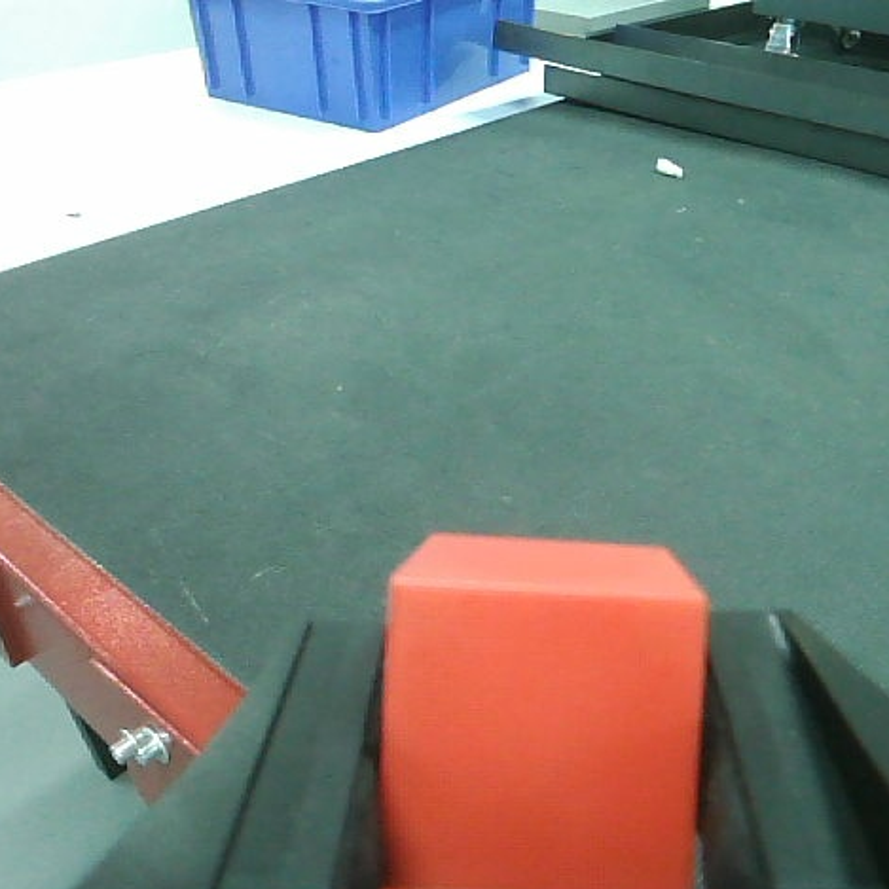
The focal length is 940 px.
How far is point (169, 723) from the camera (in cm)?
41.3
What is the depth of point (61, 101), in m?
1.25
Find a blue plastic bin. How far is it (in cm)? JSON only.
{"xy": [366, 65], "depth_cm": 117.0}
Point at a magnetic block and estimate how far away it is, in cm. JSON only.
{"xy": [548, 658], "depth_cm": 9.7}
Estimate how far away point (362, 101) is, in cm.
119.6
